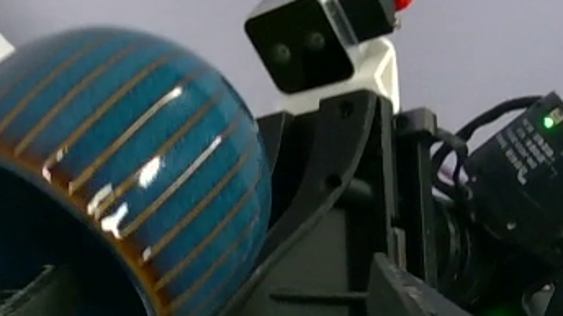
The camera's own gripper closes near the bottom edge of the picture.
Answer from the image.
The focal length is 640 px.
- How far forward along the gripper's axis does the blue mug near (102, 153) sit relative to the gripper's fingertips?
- ~1.1 cm.
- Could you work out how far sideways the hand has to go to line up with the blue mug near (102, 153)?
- 2.0 cm to the left.
